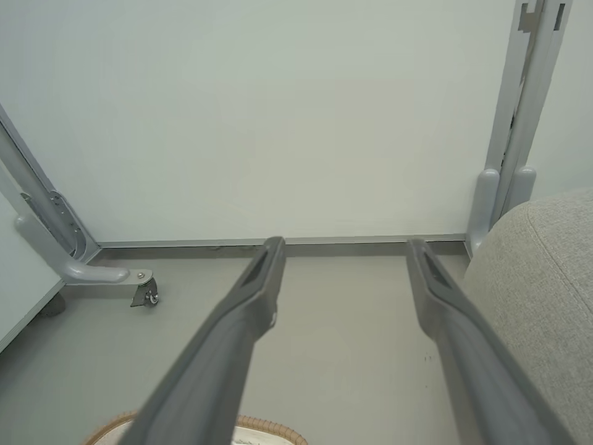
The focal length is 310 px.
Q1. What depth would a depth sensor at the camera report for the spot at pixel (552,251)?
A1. The z-distance from the camera to the spot at pixel (552,251) is 245 mm.

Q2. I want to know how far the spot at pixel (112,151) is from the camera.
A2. From the lens, the spot at pixel (112,151) is about 676 mm away.

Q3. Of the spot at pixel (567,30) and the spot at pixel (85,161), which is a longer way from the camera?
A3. Measured from the camera, the farther of the spot at pixel (567,30) and the spot at pixel (85,161) is the spot at pixel (85,161).

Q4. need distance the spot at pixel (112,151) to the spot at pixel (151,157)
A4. From the spot at pixel (112,151) to the spot at pixel (151,157) it is 83 mm.

